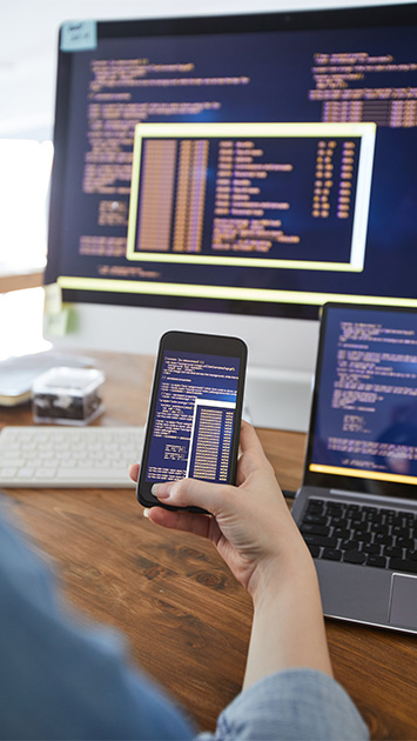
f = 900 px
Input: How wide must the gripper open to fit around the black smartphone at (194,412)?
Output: 6.9 cm
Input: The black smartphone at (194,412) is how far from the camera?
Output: 67.2 cm
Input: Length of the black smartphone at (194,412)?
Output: 13.4 cm
